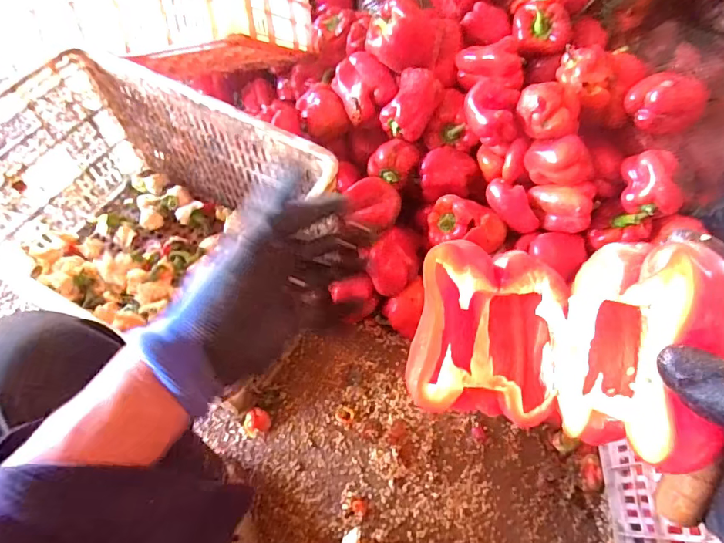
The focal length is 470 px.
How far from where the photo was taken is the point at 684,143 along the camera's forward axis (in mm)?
785

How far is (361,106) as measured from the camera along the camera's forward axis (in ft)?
2.543

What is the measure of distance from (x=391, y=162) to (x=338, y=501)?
538 mm

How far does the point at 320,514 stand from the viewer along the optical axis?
70.4cm

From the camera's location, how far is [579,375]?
0.850ft

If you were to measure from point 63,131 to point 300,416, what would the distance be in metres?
0.625

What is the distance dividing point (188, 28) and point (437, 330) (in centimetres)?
70.7

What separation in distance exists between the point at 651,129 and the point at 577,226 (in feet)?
0.643

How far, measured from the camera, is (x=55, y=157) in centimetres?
84.1

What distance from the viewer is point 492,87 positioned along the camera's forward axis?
2.323 ft

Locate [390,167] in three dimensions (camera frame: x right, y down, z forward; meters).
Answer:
(0.049, -0.171, 0.769)

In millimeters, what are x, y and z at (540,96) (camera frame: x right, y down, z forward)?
(263, -257, 667)

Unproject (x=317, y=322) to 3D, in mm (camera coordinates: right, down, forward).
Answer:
(-76, 89, 830)

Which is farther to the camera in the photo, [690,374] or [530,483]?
[530,483]

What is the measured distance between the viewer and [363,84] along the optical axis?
762 mm

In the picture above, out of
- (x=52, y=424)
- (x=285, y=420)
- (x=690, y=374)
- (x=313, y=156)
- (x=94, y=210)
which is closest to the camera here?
(x=690, y=374)

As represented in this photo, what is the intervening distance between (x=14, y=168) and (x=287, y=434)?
2.007ft

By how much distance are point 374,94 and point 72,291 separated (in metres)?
0.606

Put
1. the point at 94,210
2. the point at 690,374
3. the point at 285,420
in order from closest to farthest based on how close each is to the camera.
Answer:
1. the point at 690,374
2. the point at 285,420
3. the point at 94,210

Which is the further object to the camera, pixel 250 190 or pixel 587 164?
pixel 250 190

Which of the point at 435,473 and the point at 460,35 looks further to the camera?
the point at 460,35

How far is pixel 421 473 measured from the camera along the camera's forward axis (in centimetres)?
73.2

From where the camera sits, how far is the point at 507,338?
12.34 inches
